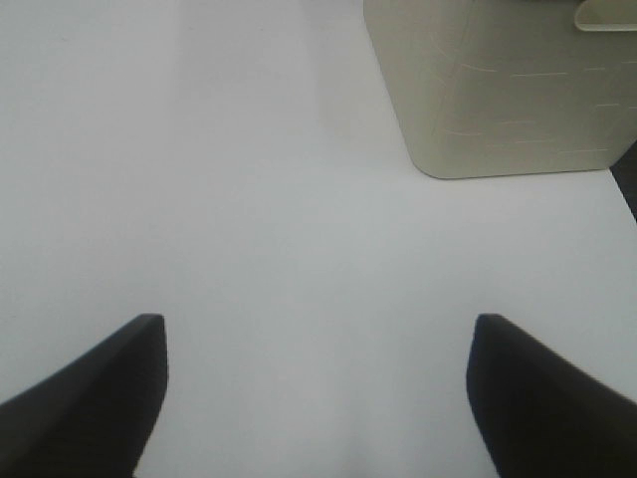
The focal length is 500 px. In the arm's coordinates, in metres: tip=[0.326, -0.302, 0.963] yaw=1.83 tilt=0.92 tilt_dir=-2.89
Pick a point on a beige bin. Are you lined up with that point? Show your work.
Beige bin: at (498, 90)
Where the gripper would land if lowered vertically: (309, 463)
Gap right in the image: about 0.137 m
Gap up in the image: about 0.236 m
Image right, in the arm's axes = (cos(yaw), sin(yaw)) = (cos(1.83), sin(1.83)) = (-0.256, 0.967)
Image up, in the arm's axes = (-sin(yaw), cos(yaw)) = (-0.967, -0.256)
Move = gap right * image right + gap up * image up = 0.137 * (-0.256, 0.967) + 0.236 * (-0.967, -0.256) = (-0.263, 0.072) m
New position = tip + move = (0.326, -0.302) + (-0.263, 0.072) = (0.063, -0.230) m
Length of the move = sqrt((-0.263)^2 + 0.072^2) = 0.273 m
Lined up (within 0.02 m)? 0.273 >= 0.02, so no
